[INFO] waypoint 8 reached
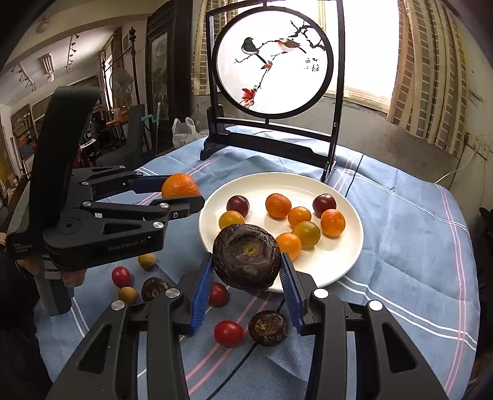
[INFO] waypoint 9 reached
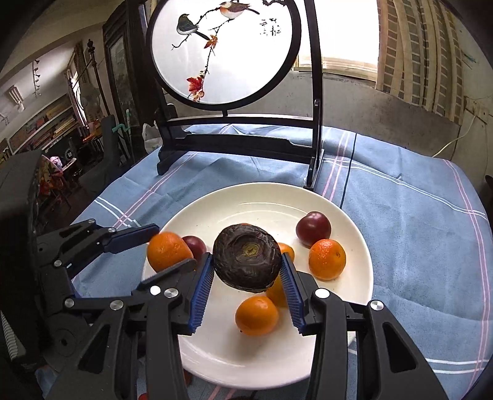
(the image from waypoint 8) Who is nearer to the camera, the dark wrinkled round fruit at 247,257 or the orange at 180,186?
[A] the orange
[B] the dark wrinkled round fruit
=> B
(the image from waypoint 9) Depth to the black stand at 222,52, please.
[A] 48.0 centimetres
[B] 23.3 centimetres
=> B
